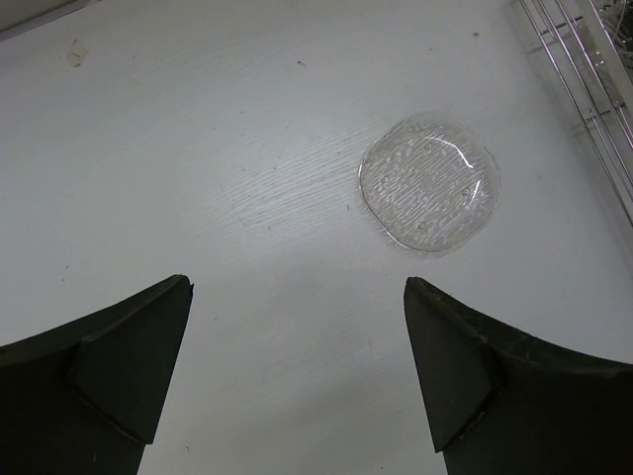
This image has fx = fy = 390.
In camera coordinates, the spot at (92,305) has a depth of 0.43 meters.
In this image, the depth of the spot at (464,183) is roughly 0.43 meters.
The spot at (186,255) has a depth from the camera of 0.43 meters.
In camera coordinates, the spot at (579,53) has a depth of 0.44 meters.
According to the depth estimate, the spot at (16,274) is 0.44 meters from the camera.
